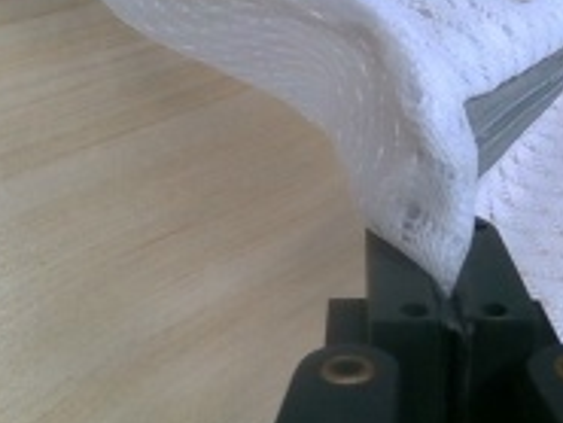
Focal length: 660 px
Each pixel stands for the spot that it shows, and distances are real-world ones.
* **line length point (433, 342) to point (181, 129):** 0.107 m.
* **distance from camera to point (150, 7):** 0.132 m.
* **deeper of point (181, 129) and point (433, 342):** Point (181, 129).
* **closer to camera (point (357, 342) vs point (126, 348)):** Point (357, 342).
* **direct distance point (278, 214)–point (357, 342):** 0.094 m.
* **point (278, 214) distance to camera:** 0.177 m.
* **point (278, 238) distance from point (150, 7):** 0.067 m.
